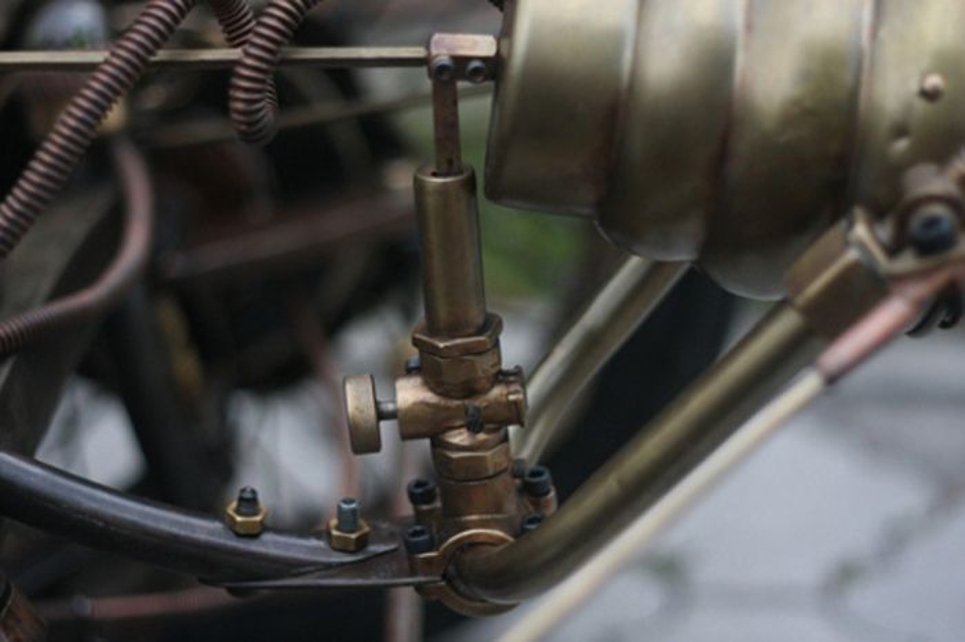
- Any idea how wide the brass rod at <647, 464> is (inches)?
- 0.9 inches
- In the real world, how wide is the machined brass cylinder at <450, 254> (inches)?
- 0.9 inches
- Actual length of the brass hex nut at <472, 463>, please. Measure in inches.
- 1.3 inches
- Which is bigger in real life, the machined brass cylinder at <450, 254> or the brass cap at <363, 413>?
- the machined brass cylinder
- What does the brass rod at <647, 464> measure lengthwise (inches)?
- 6.3 inches
